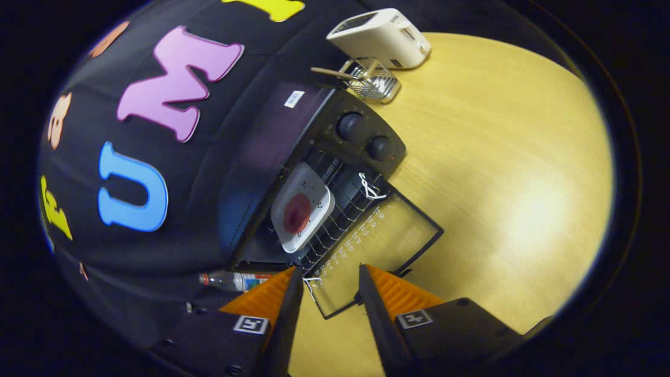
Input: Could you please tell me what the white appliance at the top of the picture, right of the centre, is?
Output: A toaster
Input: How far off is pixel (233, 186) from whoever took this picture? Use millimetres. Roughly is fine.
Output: around 309 mm
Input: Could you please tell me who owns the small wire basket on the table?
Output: The photo can't show that
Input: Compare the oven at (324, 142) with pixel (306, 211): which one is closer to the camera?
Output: the oven at (324, 142)
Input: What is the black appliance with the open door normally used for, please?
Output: It is normally used for heating or cooking food.
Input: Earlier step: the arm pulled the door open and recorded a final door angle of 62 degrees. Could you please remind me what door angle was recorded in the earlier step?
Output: The recorded door angle was 62 degrees.
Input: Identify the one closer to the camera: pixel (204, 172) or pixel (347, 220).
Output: pixel (347, 220)
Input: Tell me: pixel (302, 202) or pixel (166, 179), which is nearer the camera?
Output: pixel (302, 202)
